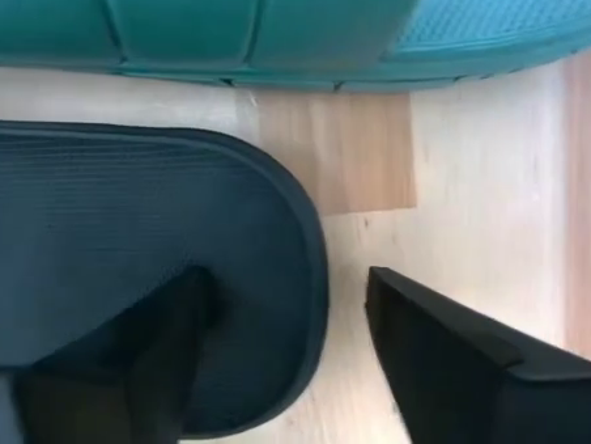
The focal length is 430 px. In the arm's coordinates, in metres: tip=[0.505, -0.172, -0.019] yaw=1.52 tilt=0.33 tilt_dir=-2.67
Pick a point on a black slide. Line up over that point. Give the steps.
Black slide: pixel (64, 215)
Going straight down, the gripper lands at: (285, 286)
Gap right in the image ≈ -0.053 m
Gap up in the image ≈ 0.019 m
Image right, in the arm's axes = (cos(yaw), sin(yaw)) = (cos(1.52), sin(1.52)) = (0.051, 0.999)
Image up, in the arm's axes = (-sin(yaw), cos(yaw)) = (-0.999, 0.051)
Move = gap right × image right + gap up × image up = -0.053 × (0.051, 0.999) + 0.019 × (-0.999, 0.051) = (-0.022, -0.052) m
Target = tip + move = (0.505, -0.172) + (-0.022, -0.052) = (0.483, -0.224) m
Distance to move = √((-0.022)² + (-0.052)²) = 0.056 m
Already lined up (within 0.02 m)? 0.056 ≥ 0.02, so no
